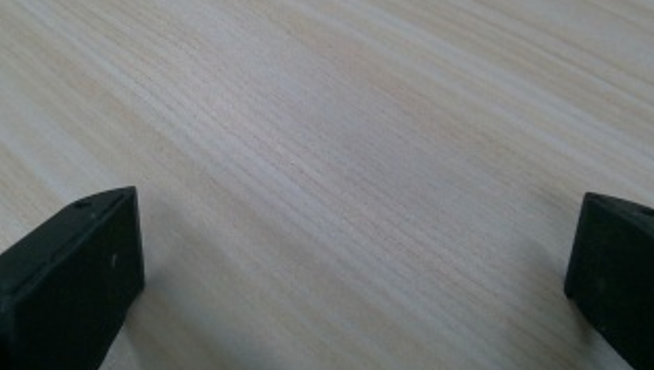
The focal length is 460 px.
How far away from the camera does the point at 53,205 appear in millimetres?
104

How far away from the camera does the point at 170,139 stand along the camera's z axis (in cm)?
11.3

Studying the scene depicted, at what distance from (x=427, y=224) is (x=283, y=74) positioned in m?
0.06

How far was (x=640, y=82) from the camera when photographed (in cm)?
12.6

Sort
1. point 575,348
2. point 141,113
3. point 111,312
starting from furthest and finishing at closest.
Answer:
1. point 141,113
2. point 575,348
3. point 111,312

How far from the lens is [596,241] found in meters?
0.08

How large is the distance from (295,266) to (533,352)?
52 millimetres

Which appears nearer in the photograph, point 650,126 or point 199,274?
point 199,274

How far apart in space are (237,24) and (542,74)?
8.7 cm

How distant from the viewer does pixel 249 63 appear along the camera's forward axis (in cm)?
12.4

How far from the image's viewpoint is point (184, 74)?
122 mm

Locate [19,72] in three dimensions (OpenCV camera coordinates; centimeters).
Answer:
(-8.5, -3.1, 12.0)

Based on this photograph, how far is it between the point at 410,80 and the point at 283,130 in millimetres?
38

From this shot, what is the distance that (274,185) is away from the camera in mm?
109

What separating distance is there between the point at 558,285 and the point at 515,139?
37 millimetres

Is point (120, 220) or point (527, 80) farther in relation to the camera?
point (527, 80)

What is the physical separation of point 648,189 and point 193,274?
0.11m

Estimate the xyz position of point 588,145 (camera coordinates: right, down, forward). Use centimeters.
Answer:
(6.6, -1.0, 11.7)

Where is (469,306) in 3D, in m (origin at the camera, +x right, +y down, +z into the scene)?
(0.030, 0.026, 0.098)

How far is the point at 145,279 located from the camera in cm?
9.8

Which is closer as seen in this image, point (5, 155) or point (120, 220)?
point (120, 220)

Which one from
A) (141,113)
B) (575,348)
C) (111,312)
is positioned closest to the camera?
(111,312)

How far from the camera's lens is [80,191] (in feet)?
0.35
